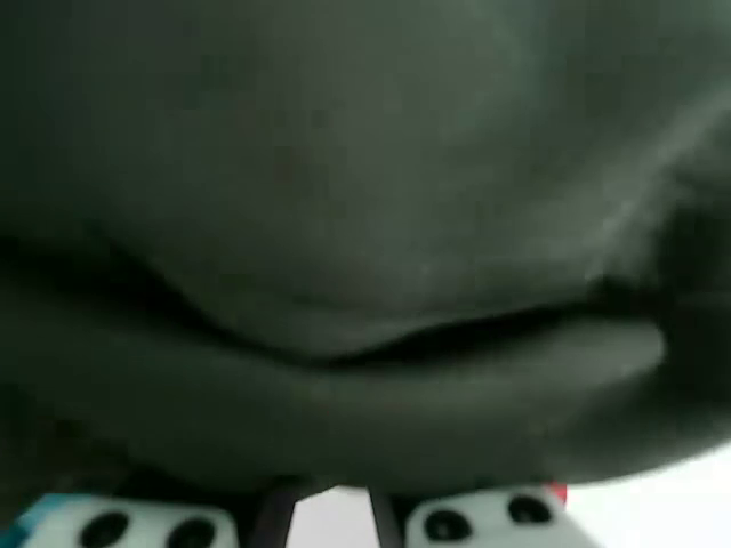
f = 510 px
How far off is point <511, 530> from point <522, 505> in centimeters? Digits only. 0.7
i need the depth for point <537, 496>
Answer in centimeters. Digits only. 7.7
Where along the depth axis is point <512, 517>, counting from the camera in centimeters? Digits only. 7.6
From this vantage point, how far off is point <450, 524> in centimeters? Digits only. 7.5
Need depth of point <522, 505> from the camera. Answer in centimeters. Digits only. 7.7
